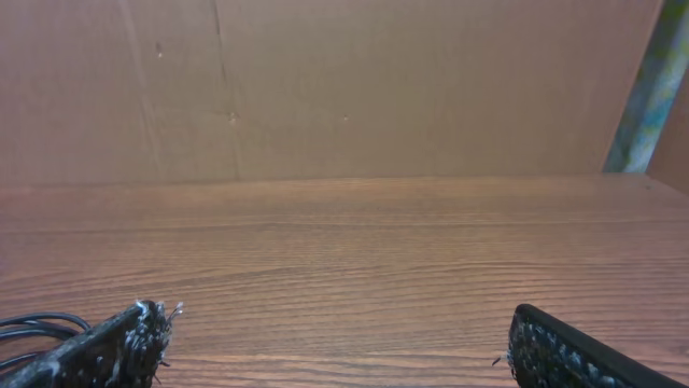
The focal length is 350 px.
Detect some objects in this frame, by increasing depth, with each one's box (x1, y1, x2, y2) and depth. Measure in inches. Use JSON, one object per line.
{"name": "brown cardboard panel", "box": [126, 0, 230, 112], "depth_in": 21.4}
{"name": "brown cardboard panel", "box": [217, 0, 660, 179], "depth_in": 22.6}
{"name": "brown cardboard panel", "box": [648, 74, 689, 194], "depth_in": 23.1}
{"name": "brown cardboard panel", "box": [0, 0, 157, 185], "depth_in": 23.2}
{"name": "brown cardboard panel", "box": [155, 108, 237, 182], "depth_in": 24.2}

